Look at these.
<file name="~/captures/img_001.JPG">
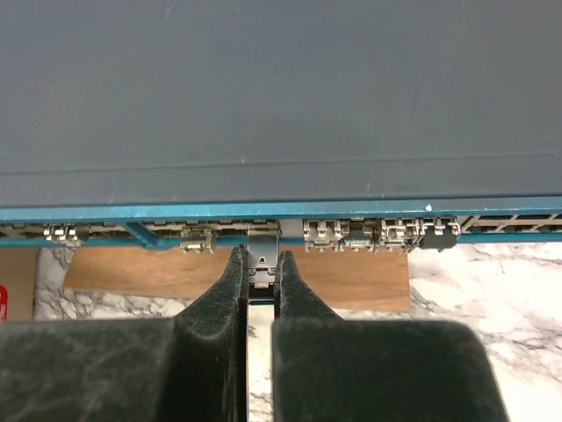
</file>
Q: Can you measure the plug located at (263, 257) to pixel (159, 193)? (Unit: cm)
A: 4.7
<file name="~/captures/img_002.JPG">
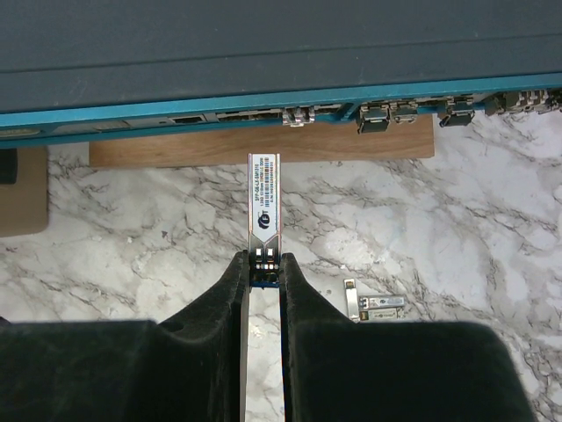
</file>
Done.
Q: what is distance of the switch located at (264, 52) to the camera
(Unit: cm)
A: 13.7
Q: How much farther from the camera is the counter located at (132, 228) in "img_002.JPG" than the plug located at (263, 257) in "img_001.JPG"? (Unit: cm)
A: 30.5
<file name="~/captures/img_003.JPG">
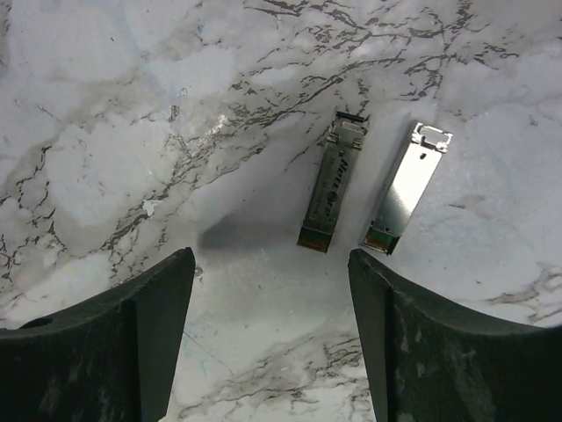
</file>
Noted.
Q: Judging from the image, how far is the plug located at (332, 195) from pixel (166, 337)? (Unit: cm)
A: 8.2
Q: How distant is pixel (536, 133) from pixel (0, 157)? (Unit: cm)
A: 22.8
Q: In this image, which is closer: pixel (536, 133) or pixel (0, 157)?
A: pixel (536, 133)
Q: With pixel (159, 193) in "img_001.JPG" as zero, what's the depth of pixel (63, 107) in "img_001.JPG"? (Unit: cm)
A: 2.1
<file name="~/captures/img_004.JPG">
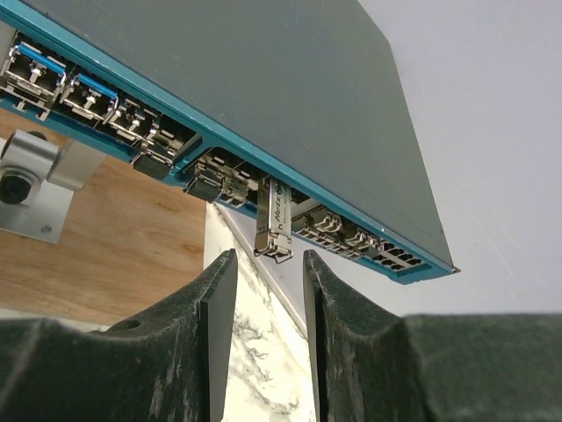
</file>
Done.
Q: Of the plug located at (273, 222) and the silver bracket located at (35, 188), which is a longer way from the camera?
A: silver bracket
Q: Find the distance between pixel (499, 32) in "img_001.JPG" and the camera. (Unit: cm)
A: 14.9
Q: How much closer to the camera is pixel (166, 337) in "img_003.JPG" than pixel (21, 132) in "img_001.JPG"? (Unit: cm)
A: 3.5
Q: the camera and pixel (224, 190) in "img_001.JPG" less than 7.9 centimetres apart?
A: No.
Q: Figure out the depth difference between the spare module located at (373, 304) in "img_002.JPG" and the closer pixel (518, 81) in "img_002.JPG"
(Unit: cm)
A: 29.7
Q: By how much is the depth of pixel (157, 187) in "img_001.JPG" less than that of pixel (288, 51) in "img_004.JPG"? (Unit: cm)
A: 5.7
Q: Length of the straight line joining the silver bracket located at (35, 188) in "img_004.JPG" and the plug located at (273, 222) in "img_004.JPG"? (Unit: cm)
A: 28.2
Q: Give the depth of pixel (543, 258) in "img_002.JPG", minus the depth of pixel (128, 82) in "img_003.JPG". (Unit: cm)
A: 31.5
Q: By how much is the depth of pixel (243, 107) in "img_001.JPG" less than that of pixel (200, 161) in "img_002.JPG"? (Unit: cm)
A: 29.0
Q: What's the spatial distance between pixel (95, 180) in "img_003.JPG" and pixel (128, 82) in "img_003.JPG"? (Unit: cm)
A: 4.7
